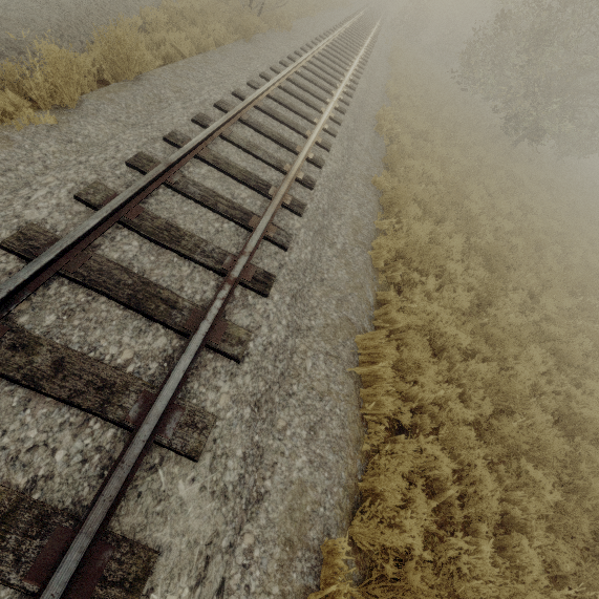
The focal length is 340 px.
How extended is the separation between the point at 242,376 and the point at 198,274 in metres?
1.33

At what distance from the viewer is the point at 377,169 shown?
28.8ft

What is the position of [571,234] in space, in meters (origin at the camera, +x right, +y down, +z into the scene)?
(11.20, -2.72, 14.13)

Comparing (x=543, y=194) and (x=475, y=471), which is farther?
(x=543, y=194)

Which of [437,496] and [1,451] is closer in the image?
[1,451]

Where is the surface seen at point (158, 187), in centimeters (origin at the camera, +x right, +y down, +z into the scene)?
(-192, -154, 446)

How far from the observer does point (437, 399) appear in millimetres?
5102

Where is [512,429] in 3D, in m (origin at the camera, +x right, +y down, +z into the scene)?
(3.02, 1.84, 4.95)

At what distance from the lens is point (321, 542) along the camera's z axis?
3.01m

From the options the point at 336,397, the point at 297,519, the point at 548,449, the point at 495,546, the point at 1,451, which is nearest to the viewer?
the point at 1,451

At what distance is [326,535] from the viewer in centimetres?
307

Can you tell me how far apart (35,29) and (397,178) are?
889 cm

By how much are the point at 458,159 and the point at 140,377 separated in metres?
14.4

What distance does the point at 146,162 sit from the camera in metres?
4.56

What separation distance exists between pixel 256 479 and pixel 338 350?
1.86 meters

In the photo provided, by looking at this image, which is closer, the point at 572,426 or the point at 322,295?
the point at 322,295

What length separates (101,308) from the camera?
314 cm

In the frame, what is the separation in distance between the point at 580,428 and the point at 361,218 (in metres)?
5.28

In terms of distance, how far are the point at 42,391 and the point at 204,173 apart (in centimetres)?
371

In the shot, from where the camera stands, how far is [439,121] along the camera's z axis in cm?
1598

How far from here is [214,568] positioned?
2.51 m

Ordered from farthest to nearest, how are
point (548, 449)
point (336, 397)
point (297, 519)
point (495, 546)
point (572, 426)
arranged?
point (572, 426) → point (548, 449) → point (495, 546) → point (336, 397) → point (297, 519)

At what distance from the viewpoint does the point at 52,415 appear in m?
2.51
